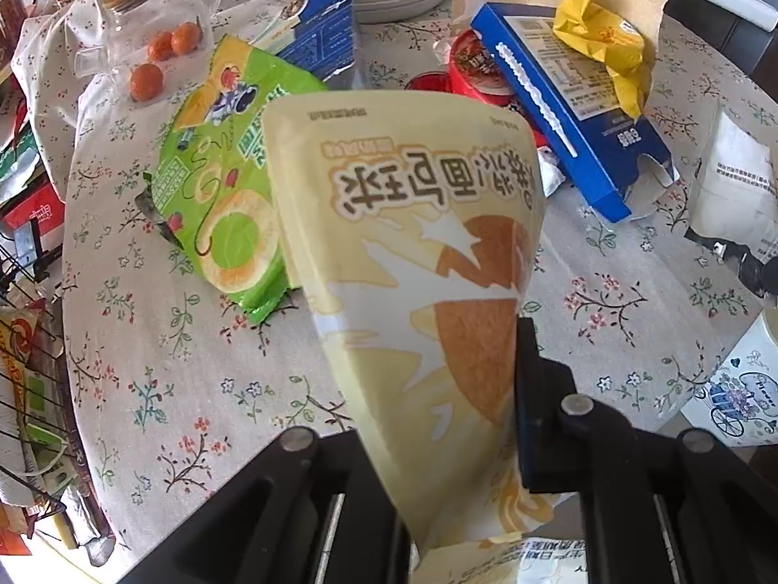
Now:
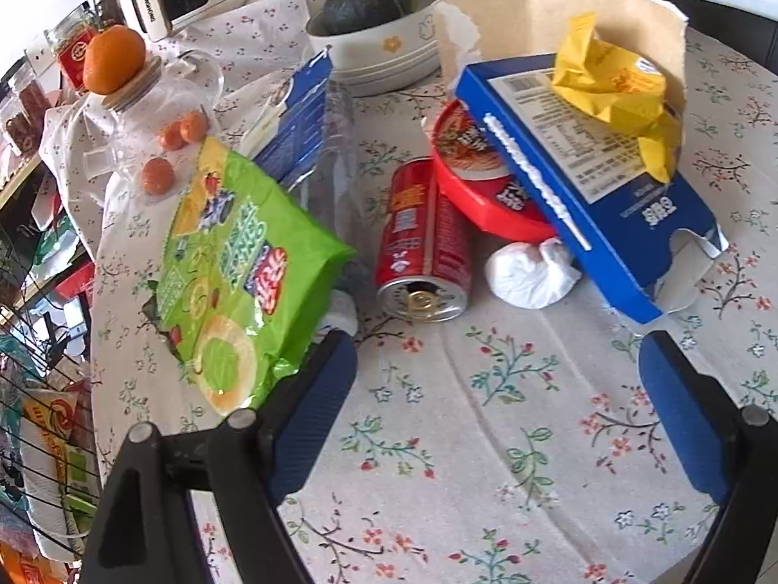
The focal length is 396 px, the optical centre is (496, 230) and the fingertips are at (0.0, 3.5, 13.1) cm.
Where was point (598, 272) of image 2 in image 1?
[581, 175]
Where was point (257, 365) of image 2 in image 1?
[279, 234]
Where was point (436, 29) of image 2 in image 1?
out of view
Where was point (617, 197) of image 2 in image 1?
[599, 120]
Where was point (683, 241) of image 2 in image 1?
[645, 166]
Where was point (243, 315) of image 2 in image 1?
[269, 188]
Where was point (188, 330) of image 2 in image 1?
[191, 216]
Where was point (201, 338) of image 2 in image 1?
[210, 218]
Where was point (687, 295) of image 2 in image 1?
[646, 208]
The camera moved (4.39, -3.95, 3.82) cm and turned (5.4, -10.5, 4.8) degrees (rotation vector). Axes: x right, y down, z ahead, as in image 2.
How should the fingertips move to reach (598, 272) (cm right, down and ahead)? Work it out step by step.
Match in image 1: (581, 175)
Lens distortion: small
With the camera's turn undone = (581, 175) rotated by (-5.4, 10.5, -4.8) degrees = (656, 200)
Disparity in y = 200 - 272 = -72 px
Pixels from centre = 200 - 230 = -30 px
Depth = (focal length · move down - pixels from centre · move ahead) / disparity = (396 · (-3.95) - (-30) · 3.82) / (-72) = (-1564.2 - (-114.6)) / (-72) = -1449.6 / (-72) = 20.1 cm
Right of the camera ≈ 5.3 cm
Down from the camera ≈ 2.2 cm
From the fingertips = (right, down, depth) - fingertips = (5.3, 2.2, 20.1) - (0.0, 3.5, 13.1) = (5.3, -1.3, 7.0) cm
Between the fingers? no
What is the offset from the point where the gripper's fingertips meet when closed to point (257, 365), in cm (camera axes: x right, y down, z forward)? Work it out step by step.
Match in image 1: (279, 234)
Lens distortion: too large to triangulate
Depth ≈ 16.3 cm
Right of the camera ≈ -11.9 cm
Down from the camera ≈ 6.7 cm
From the fingertips = (right, down, depth) - fingertips = (-11.9, 6.7, 16.3) - (0.0, 3.5, 13.1) = (-11.9, 3.2, 3.2) cm
Between the fingers? no
